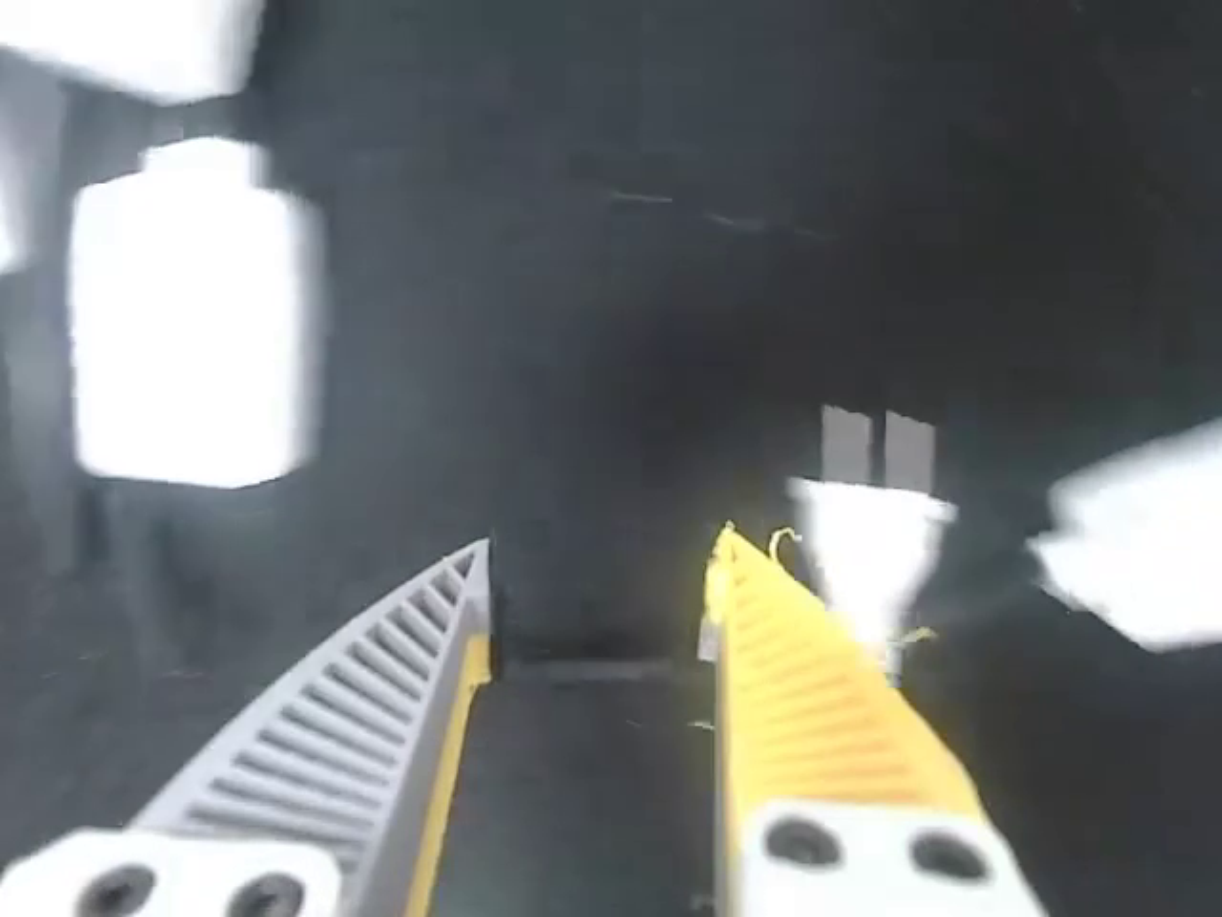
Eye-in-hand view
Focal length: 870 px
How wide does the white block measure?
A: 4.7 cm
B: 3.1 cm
A
